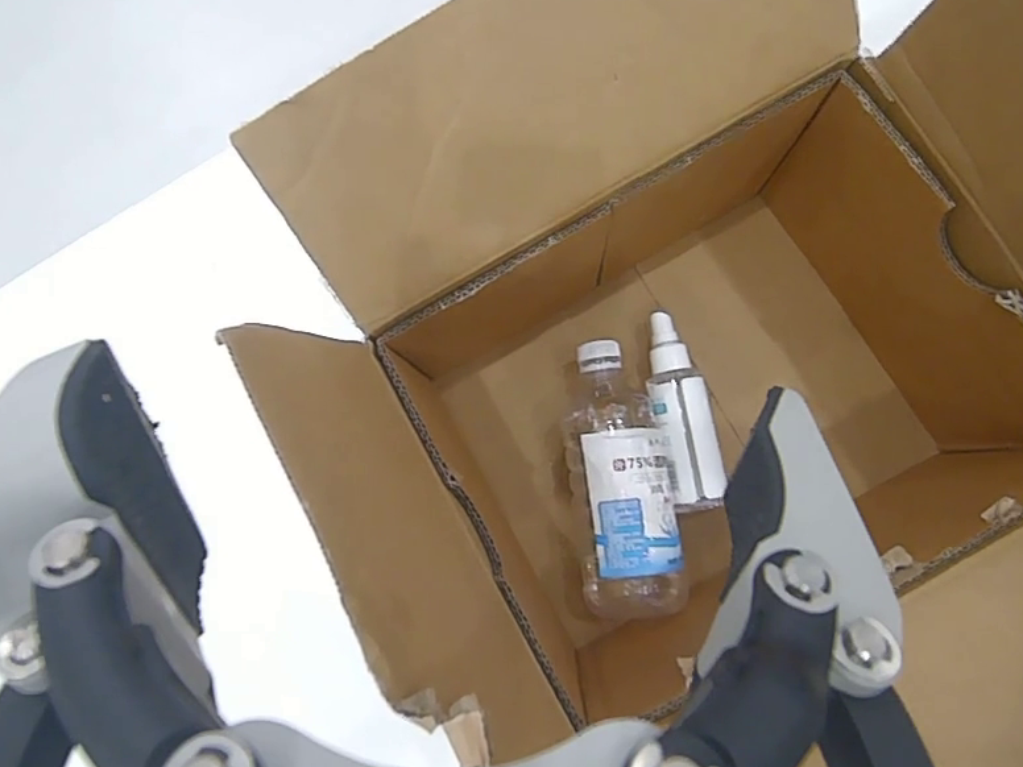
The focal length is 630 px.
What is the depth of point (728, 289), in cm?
46.7
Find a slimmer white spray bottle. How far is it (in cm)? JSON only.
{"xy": [678, 393], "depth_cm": 42.8}
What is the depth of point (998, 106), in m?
0.271
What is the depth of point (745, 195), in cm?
45.7
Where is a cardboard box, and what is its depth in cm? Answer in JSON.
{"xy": [1006, 243], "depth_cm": 29.2}
